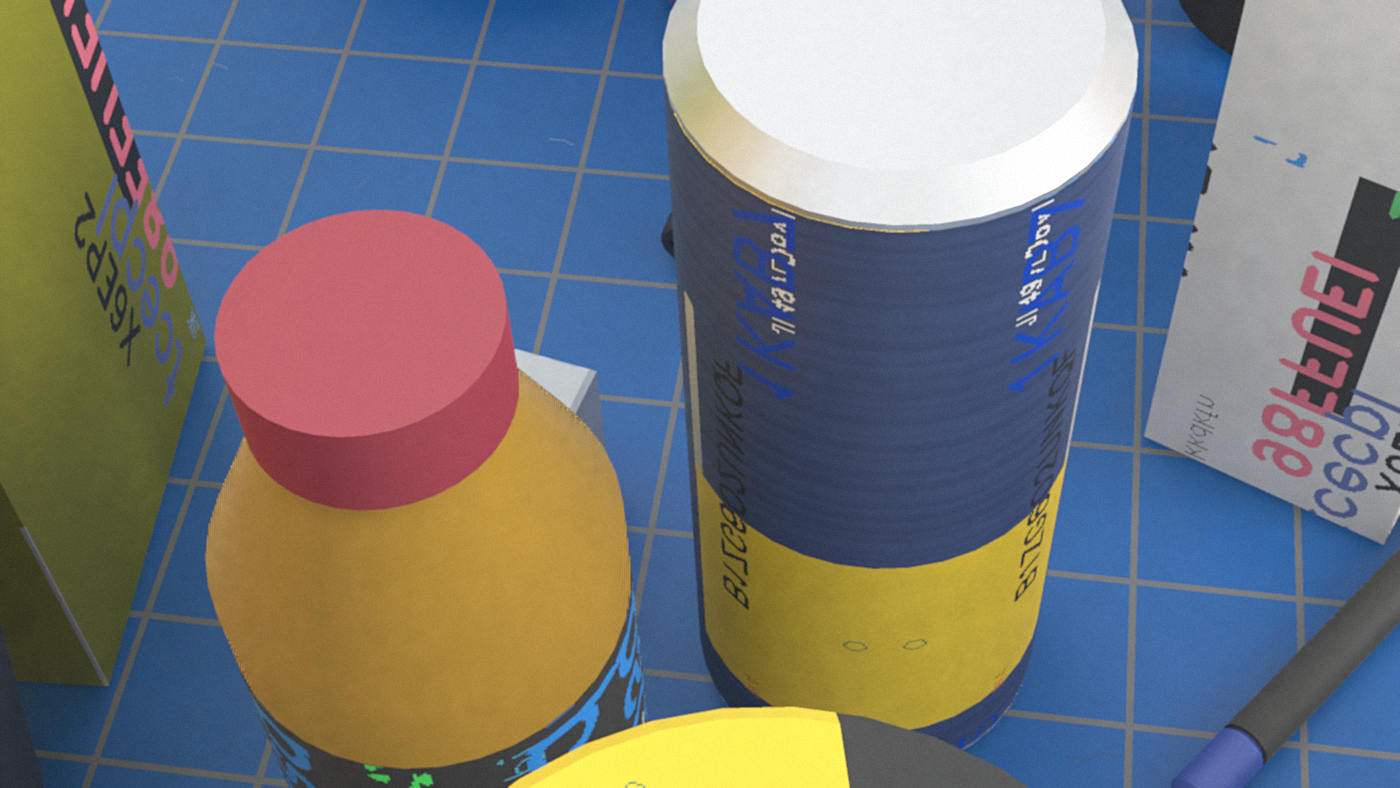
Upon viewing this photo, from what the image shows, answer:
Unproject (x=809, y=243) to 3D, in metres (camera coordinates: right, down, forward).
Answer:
(0.012, -0.016, 0.223)

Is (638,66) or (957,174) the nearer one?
(957,174)

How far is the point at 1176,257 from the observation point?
1.258ft

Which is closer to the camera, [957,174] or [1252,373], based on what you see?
[957,174]

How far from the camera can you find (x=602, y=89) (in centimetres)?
41.5

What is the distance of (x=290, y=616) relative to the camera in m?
0.228

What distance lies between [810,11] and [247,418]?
0.250ft

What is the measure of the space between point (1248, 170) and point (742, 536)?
0.092 meters

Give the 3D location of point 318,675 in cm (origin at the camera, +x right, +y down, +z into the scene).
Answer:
(-4.2, 3.1, 23.0)

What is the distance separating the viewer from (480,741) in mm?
239

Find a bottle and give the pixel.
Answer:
[412,521]

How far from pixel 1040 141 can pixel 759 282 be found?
1.39 inches

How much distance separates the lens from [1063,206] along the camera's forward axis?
0.224 meters

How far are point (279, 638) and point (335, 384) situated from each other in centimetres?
3.7

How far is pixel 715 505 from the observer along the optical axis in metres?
0.282

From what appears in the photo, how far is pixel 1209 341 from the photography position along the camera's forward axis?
0.332 m

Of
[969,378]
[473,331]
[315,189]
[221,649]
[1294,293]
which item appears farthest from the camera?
[315,189]

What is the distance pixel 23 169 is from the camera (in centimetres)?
29.3
